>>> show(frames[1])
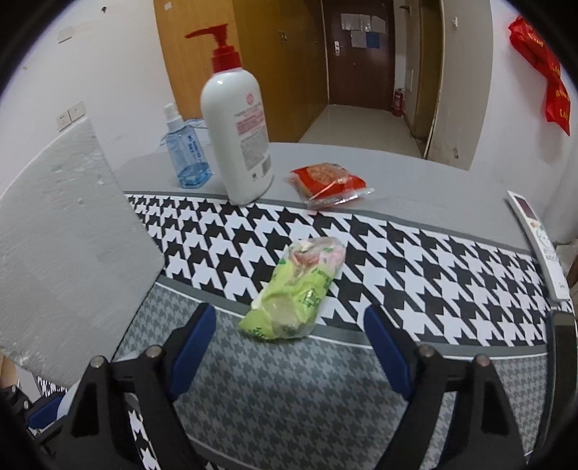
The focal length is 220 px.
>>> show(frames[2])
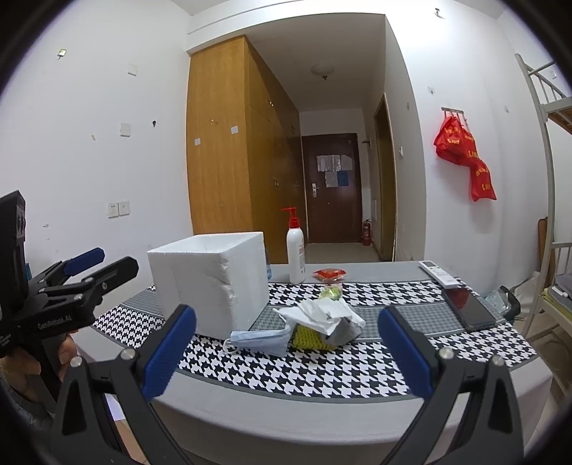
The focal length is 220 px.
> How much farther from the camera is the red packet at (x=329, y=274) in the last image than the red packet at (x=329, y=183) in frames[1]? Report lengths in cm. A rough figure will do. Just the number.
35
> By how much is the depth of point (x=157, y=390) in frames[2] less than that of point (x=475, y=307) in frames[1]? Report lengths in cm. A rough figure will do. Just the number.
7
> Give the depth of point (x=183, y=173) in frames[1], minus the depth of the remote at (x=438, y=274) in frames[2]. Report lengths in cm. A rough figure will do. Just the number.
-20
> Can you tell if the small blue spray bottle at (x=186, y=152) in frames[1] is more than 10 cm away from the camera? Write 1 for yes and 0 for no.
1
